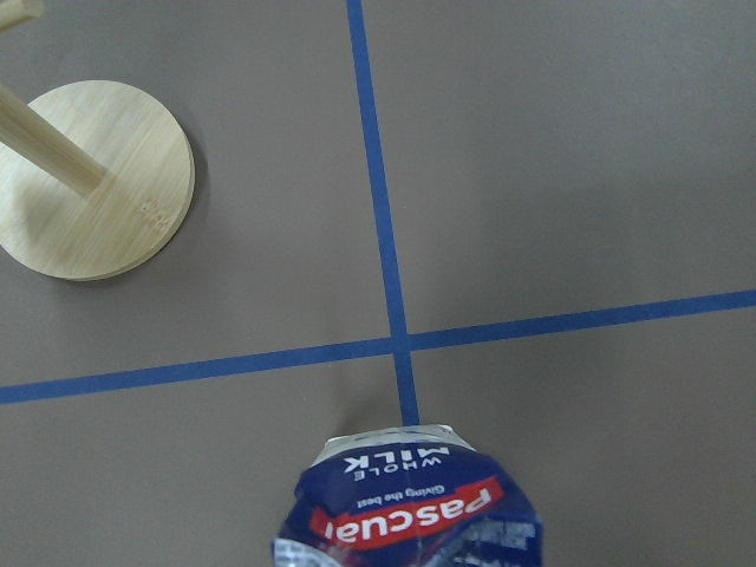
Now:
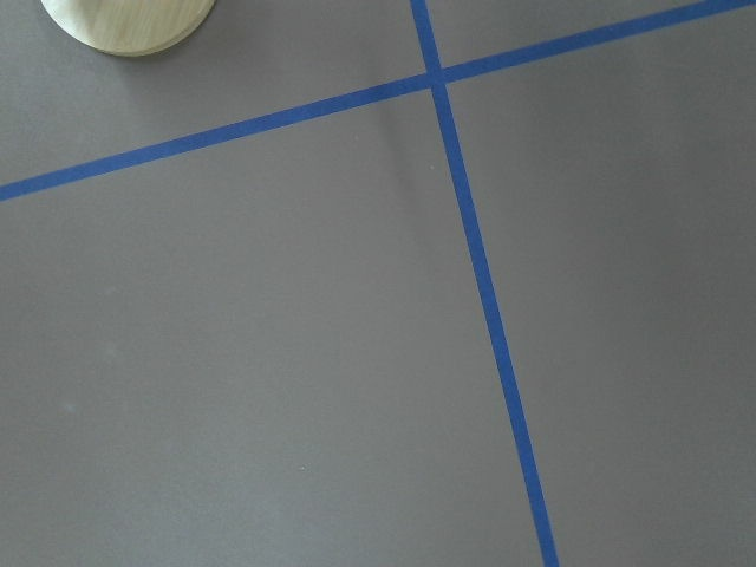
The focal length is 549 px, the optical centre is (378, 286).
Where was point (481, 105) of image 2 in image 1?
[446, 380]
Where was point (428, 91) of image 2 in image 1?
[389, 357]
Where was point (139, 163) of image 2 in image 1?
[51, 397]
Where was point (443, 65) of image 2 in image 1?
[409, 332]
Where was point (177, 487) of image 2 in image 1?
out of view
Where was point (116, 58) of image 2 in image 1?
[52, 279]
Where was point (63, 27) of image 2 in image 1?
[1, 243]
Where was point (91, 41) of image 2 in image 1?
[28, 260]
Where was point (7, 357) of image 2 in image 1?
out of view
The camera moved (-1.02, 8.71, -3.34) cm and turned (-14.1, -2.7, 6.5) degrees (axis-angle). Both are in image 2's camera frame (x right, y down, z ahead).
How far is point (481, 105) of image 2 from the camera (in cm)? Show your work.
Same point in image 1: (446, 380)
Lens distortion: small
Without the rotation = (446, 380) rotated by (14.1, 2.7, -6.5) degrees = (474, 235)
Parallax in y = 235 - 105 = 130 px
Pixels from centre = 235 - 286 = -51 px
Depth = (focal length * move down - pixels from centre * move ahead) / parallax = (549 * 8.71 - (-51) * (-3.34)) / 130 = (4781.79 - 170.34) / 130 = 4611.45 / 130 = 35.5 cm
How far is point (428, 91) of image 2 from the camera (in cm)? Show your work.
Same point in image 1: (389, 357)
Lens distortion: small
Without the rotation = (389, 357) rotated by (14.1, 2.7, -6.5) degrees = (415, 218)
Parallax in y = 218 - 91 = 127 px
Pixels from centre = 218 - 286 = -68 px
Depth = (focal length * move down - pixels from centre * move ahead) / parallax = (549 * 8.71 - (-68) * (-3.34)) / 127 = (4781.79 - 227.12) / 127 = 4554.67 / 127 = 35.9 cm
